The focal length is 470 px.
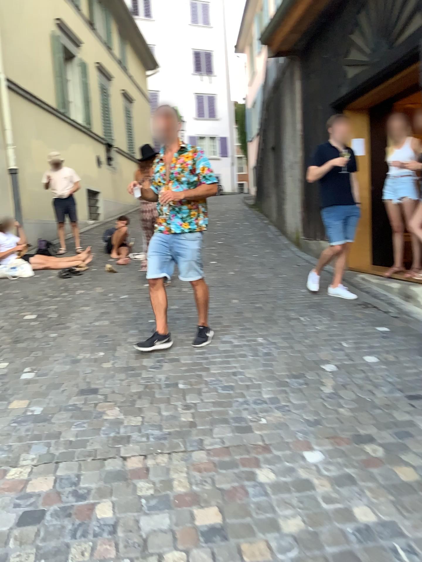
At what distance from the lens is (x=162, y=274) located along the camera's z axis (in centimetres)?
352

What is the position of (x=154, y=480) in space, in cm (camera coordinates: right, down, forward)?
(-25, 91, 206)

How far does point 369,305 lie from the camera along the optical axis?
4645 millimetres

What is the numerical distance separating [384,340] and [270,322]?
0.97m

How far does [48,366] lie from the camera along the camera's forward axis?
10.8 ft

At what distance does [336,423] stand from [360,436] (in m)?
0.16

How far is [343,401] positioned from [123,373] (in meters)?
1.44

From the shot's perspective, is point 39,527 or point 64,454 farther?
point 64,454

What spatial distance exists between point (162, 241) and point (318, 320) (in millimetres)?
1634

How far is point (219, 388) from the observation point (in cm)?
295

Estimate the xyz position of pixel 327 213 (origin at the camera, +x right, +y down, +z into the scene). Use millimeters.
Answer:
(1217, -642, 4844)

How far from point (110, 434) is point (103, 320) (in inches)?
77.8

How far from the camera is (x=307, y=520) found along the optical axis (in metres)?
1.81

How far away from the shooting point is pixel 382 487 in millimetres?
1986

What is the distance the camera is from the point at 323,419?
2.54 meters

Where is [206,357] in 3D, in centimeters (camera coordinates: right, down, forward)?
(-3, 61, 345)

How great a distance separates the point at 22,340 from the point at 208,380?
1.74 m

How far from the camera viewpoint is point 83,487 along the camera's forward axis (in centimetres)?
203

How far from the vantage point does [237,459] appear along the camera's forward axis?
87.0 inches

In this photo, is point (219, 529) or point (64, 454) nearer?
point (219, 529)
